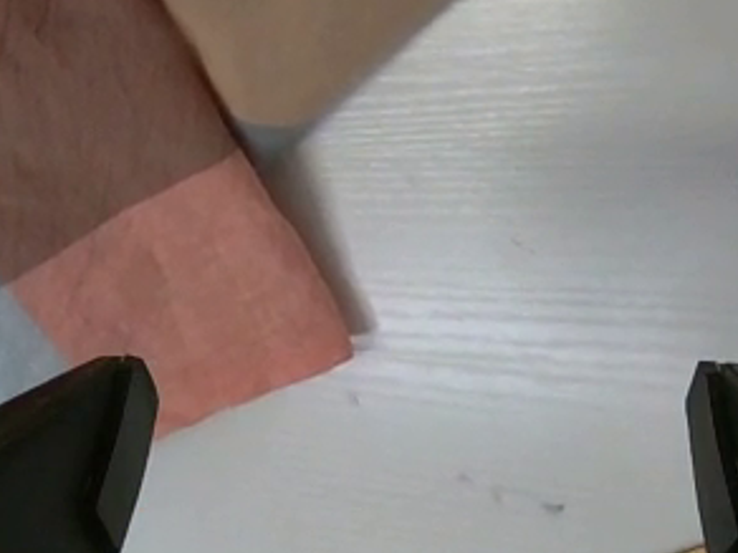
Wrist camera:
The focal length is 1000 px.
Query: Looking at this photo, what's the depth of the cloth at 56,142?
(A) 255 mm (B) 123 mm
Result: A
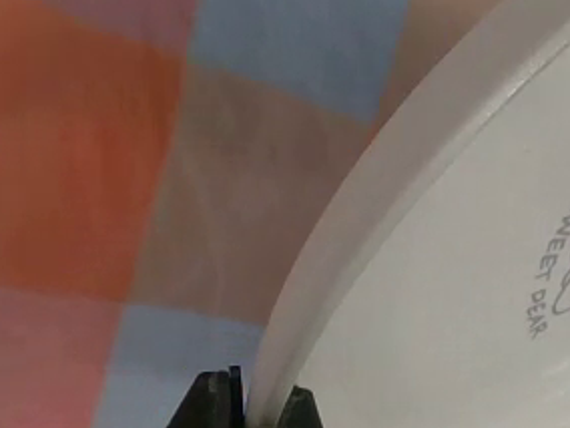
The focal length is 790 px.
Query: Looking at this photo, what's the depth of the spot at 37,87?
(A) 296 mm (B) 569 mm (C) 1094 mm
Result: A
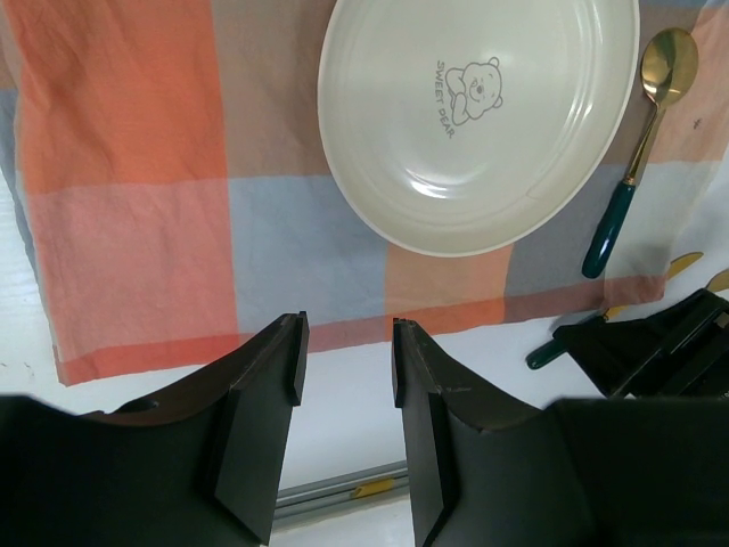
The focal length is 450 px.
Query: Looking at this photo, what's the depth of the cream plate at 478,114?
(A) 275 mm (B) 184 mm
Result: A
